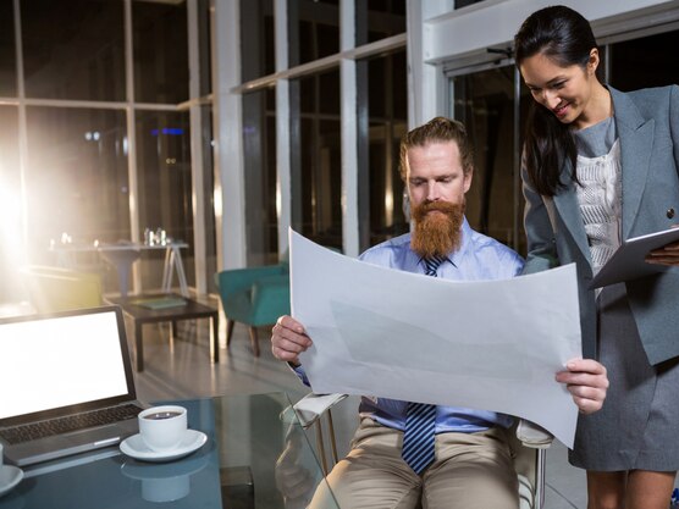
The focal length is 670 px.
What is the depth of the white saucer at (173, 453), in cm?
147.2
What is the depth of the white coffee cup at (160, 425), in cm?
146.3
